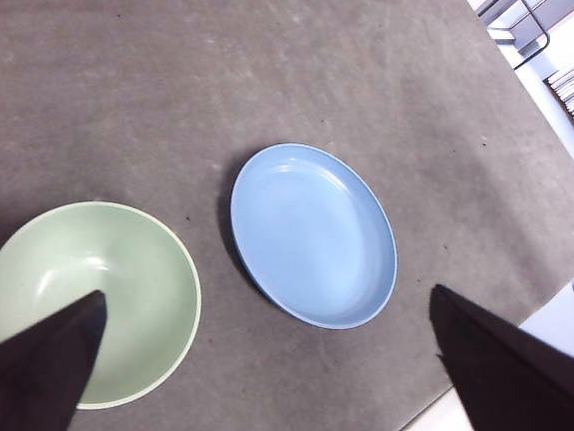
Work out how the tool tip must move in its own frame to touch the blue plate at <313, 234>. The hand-frame displacement from the fingertips to the blue plate at <313, 234> is 1.8in right, 5.5in down and 13.0in forward.
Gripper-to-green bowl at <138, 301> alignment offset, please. The alignment correction needed for the green bowl at <138, 301> in the gripper's frame is 4.2in left and 5.4in down.
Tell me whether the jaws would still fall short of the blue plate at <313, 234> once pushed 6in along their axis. yes
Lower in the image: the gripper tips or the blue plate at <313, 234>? The gripper tips are lower in the image.
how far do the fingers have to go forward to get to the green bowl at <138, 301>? The forward distance from the fingertips along the gripper's axis to the green bowl at <138, 301> is 8.0in.
